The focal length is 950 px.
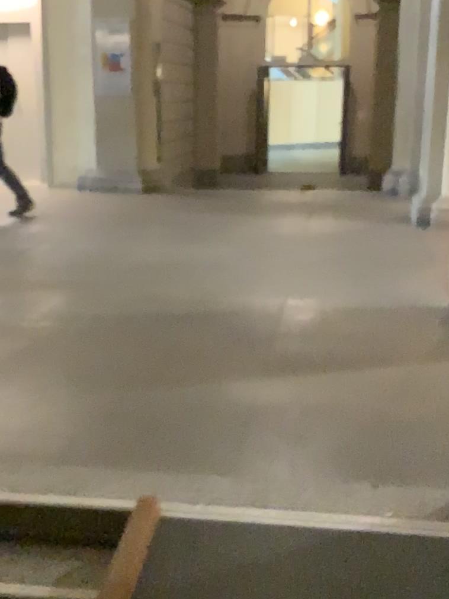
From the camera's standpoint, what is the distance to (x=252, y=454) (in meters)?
3.32

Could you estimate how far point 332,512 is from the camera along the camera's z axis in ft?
9.46

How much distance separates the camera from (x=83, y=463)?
323 cm

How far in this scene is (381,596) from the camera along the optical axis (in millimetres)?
2446

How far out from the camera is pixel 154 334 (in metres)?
4.87

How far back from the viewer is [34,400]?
3864 mm

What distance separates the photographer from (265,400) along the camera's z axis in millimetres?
3884

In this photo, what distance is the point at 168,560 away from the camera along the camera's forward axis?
2606 millimetres
